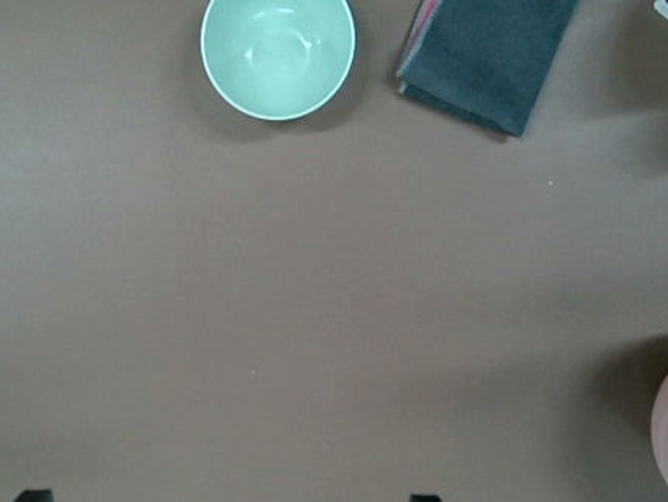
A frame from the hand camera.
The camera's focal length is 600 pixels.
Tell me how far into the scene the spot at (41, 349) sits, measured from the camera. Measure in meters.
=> 0.540 meters
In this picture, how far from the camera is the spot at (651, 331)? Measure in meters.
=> 0.573 meters
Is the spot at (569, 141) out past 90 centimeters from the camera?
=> nope
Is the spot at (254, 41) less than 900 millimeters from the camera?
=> yep
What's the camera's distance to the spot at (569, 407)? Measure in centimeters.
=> 57.4 centimeters
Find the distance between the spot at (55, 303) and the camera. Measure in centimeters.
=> 53.8 centimeters
